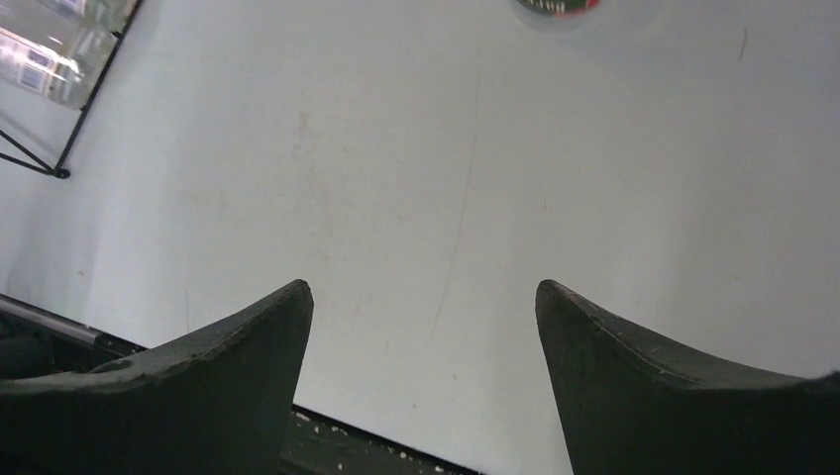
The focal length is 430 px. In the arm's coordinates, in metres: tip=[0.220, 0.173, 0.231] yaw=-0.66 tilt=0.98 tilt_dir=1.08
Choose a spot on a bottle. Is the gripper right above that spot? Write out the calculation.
Bottle: pixel (56, 48)
Spot straight below the gripper: (490, 277)
Offset right in the picture ≈ -0.373 m
Offset up in the picture ≈ 0.210 m
Picture right, in the arm's axes = (cos(yaw), sin(yaw)) = (cos(-0.66), sin(-0.66)) = (0.790, -0.613)
Picture up, in the arm's axes = (-sin(yaw), cos(yaw)) = (0.613, 0.790)
Move = offset right × picture right + offset up × picture up = -0.373 × (0.790, -0.613) + 0.210 × (0.613, 0.790) = (-0.166, 0.395) m
Target = tip + move = (0.220, 0.173) + (-0.166, 0.395) = (0.054, 0.568) m
Length of the move = √((-0.166)² + 0.395²) = 0.428 m
Lined up (within 0.02 m)? 0.428 ≥ 0.02, so no
